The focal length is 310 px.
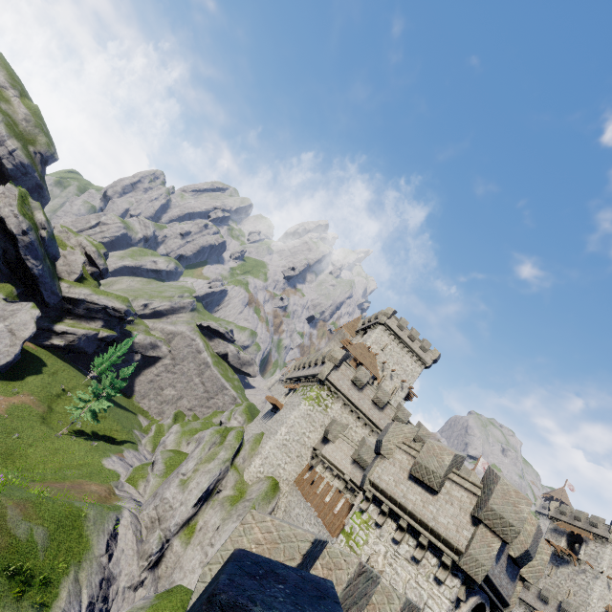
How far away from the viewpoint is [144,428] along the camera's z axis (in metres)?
53.6

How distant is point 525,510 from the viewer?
11680mm

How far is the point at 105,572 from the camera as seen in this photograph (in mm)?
18031

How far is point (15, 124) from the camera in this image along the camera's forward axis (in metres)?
55.8

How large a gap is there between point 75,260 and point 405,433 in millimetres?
58302

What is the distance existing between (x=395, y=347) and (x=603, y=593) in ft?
161

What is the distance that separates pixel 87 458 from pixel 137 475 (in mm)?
6159

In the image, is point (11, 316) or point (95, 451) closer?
point (95, 451)

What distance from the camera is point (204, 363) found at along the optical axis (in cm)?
6538

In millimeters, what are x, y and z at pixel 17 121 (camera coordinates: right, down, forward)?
(-53204, -33969, 56469)

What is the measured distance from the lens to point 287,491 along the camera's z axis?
2850 cm

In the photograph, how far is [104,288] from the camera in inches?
3081

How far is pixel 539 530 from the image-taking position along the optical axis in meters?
12.9

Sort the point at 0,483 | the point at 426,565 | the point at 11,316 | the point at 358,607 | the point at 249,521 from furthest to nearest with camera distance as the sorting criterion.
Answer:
the point at 11,316
the point at 0,483
the point at 426,565
the point at 358,607
the point at 249,521

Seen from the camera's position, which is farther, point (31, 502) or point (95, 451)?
point (95, 451)

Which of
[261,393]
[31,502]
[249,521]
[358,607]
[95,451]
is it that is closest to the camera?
[249,521]

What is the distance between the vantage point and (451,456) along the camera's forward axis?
13633mm

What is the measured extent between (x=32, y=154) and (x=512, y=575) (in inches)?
3353

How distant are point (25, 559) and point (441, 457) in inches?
798

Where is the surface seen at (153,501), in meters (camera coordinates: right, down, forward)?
(-11.89, 15.25, 23.86)

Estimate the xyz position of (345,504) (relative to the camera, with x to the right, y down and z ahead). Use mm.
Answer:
(2559, 12797, 19734)

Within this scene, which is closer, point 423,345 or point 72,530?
point 72,530

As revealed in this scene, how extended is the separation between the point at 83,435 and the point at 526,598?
69.9 meters
